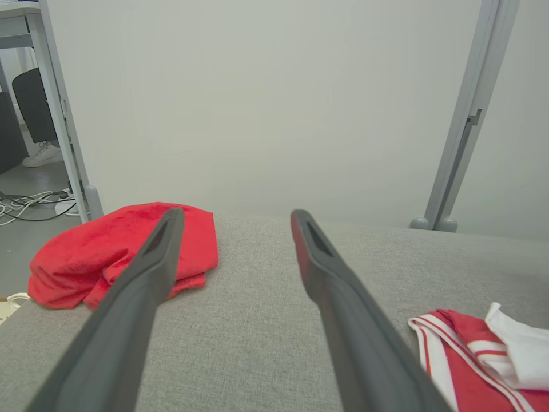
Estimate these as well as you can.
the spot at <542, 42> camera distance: 0.543 m
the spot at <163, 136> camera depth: 0.728 m
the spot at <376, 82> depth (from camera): 0.605 m
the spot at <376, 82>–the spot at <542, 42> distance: 0.306 m
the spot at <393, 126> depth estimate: 0.639 m
